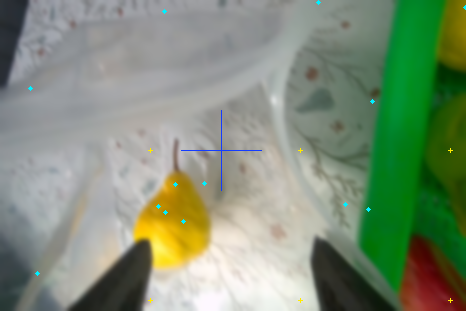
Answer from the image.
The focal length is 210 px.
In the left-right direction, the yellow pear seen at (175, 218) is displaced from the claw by 3.7 centimetres left.
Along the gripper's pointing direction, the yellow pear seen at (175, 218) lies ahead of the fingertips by 4.3 centimetres.
